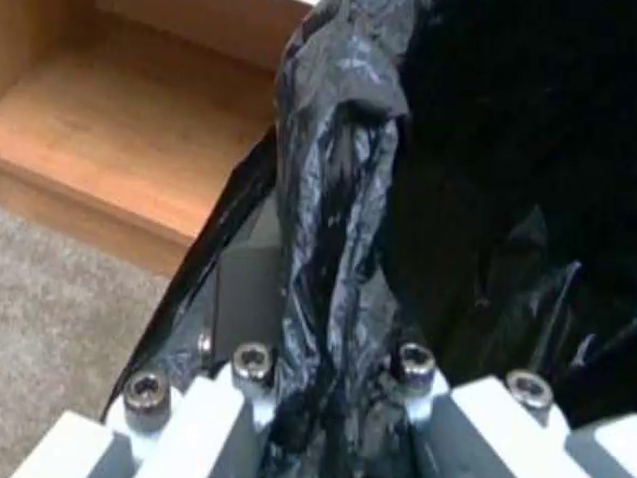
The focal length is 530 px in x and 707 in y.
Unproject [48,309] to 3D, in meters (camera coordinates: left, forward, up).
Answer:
(0.275, 0.511, -0.054)

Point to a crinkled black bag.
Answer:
[577,116]

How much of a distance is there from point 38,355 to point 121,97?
0.266 meters

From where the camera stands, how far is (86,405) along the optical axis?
0.463 meters

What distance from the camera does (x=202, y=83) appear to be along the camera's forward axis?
699 mm

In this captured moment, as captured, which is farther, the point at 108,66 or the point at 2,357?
the point at 108,66

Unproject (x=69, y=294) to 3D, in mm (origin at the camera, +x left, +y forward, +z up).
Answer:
(261, 529, -43)

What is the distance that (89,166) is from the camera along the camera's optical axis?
1.803 feet

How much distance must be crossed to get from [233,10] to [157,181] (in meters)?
0.263

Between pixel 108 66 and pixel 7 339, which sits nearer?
pixel 7 339

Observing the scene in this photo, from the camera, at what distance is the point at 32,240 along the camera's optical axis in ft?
1.821

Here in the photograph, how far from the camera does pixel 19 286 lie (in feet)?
1.696

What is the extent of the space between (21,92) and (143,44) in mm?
184

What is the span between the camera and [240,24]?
742mm

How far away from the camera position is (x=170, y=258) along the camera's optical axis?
0.558 metres

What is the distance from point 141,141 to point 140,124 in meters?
0.024

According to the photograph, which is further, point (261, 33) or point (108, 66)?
point (261, 33)

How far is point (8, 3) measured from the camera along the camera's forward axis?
0.545 meters
